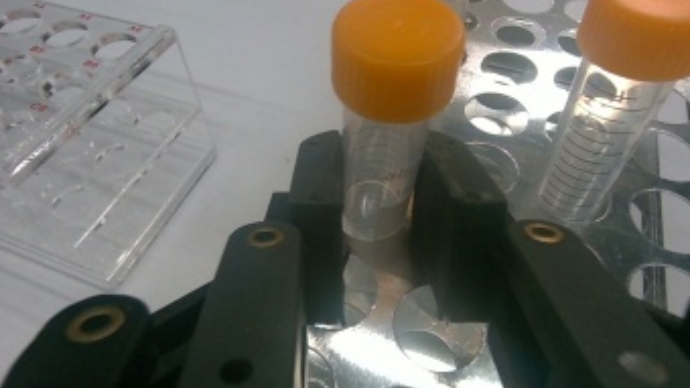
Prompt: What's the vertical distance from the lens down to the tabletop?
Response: 16.7 cm.

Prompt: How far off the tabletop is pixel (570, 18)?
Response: 7.4 cm.

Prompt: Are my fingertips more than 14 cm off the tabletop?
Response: No.

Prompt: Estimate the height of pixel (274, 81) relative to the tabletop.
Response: 0.0 cm.

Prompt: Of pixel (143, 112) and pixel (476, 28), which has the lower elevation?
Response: Pixel (143, 112).

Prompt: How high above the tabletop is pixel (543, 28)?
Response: 7.4 cm.

